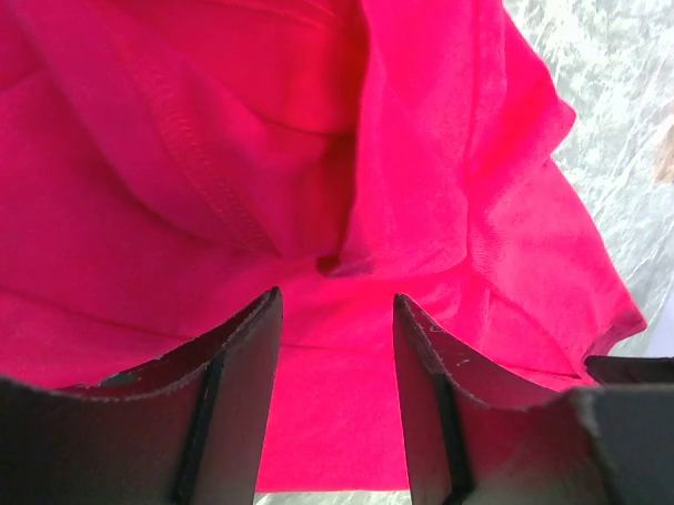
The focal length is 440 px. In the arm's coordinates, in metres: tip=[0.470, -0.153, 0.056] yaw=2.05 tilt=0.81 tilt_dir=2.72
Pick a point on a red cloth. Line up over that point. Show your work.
Red cloth: at (339, 142)
Where the gripper would land: (284, 266)
Offset right in the image: about 0.018 m
Offset up in the image: about 0.048 m
Image right, in the arm's axes = (cos(yaw), sin(yaw)) = (cos(2.05), sin(2.05)) = (-0.461, 0.887)
Image up, in the arm's axes = (-sin(yaw), cos(yaw)) = (-0.887, -0.461)
Move = offset right * image right + offset up * image up = 0.018 * (-0.461, 0.887) + 0.048 * (-0.887, -0.461) = (-0.051, -0.006) m
Target = tip + move = (0.470, -0.153) + (-0.051, -0.006) = (0.419, -0.159) m
Distance to move = sqrt((-0.051)^2 + (-0.006)^2) = 0.051 m
Already lined up (within 0.02 m)? 0.051 >= 0.02, so no
